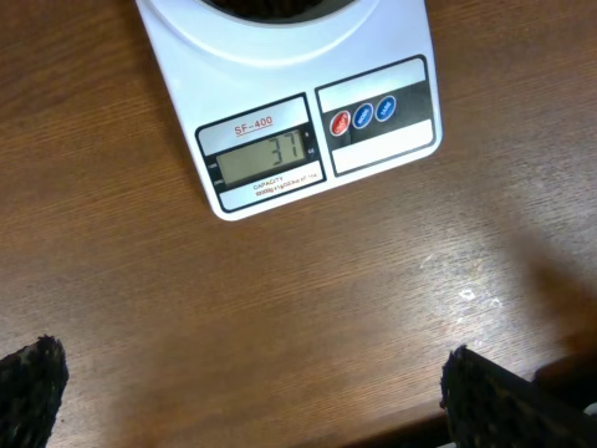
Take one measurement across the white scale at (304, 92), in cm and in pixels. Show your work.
Actual span ≈ 15.3 cm
Edges: (176, 113), (429, 31)
Span in the image = sqrt((429 - 176)^2 + (113 - 31)^2) = 266 px
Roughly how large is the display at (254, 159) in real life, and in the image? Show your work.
Actual span ≈ 5.1 cm
Edges: (222, 171), (301, 143)
Span in the image = sqrt((301 - 222)^2 + (171 - 143)^2) = 84 px
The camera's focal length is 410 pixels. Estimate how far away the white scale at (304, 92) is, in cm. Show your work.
Distance from the camera = focal length * actual span / span in the image = 410 * 15.3 / 266 = 23.6 cm
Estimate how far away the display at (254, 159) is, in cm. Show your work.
Distance from the camera = focal length * actual span / span in the image = 410 * 5.1 / 84 = 24.9 cm
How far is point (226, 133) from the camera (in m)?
0.236
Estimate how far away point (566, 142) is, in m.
0.279
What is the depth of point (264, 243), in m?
0.278
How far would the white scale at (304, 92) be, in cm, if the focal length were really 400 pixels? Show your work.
Distance from the camera = focal length * actual span / span in the image = 400 * 15.3 / 266 = 23.0 cm
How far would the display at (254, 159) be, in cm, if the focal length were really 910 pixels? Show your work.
Distance from the camera = focal length * actual span / span in the image = 910 * 5.1 / 84 = 55.2 cm
